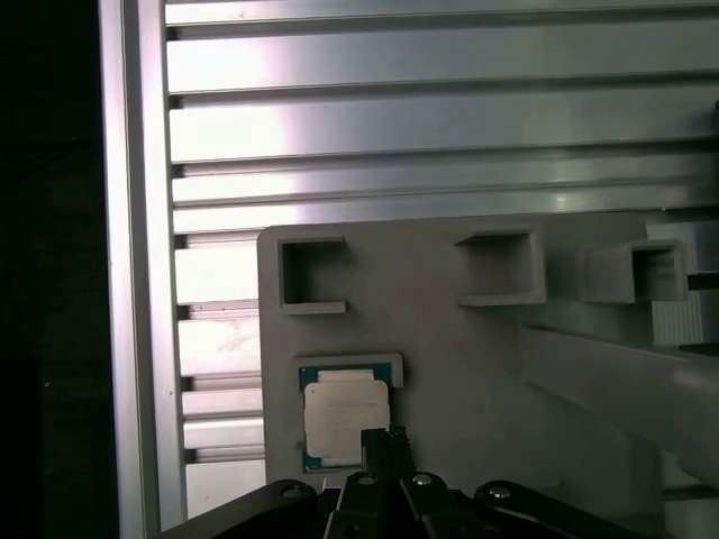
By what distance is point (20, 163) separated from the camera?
1080 millimetres

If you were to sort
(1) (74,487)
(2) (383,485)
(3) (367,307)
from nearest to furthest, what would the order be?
(2) (383,485) → (3) (367,307) → (1) (74,487)

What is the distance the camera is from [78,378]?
1.07m

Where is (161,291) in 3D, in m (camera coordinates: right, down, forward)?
(-0.110, 0.010, 0.248)

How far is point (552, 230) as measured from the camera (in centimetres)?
24.9

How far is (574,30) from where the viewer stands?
258mm

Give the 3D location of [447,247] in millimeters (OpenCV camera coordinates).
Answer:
(50, -15, 246)

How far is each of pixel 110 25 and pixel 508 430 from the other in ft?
1.05

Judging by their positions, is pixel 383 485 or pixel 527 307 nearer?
pixel 383 485

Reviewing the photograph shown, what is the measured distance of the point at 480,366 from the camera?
0.801 feet

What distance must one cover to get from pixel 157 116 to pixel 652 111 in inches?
11.24

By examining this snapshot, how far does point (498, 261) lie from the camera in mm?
246

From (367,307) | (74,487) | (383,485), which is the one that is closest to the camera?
(383,485)

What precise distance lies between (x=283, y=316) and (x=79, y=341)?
105.0 centimetres

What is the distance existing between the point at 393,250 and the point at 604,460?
0.17 m

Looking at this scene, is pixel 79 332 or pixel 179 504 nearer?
pixel 179 504

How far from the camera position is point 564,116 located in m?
0.26

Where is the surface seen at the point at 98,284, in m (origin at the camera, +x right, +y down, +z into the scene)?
(-0.629, 0.026, 1.075)

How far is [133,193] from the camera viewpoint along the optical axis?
0.25 m

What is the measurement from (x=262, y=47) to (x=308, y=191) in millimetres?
87

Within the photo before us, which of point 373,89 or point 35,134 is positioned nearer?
point 373,89

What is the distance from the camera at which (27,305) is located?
1070 millimetres

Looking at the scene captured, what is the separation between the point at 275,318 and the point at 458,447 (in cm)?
12.2
